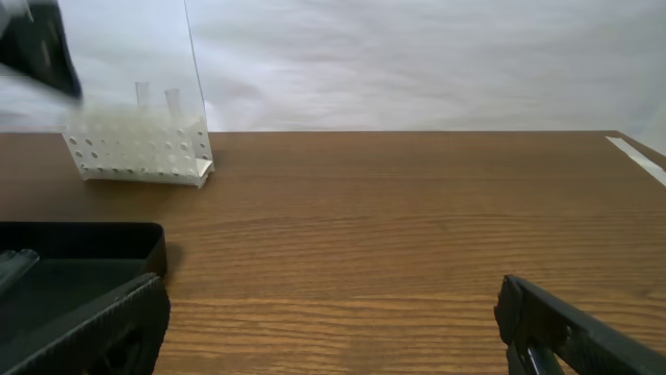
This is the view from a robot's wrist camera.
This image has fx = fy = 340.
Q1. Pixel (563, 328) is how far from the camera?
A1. 0.068 meters

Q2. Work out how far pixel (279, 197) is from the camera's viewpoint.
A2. 0.446 meters

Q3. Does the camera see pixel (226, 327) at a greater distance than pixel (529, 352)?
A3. yes

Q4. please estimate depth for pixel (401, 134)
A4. 0.618 meters

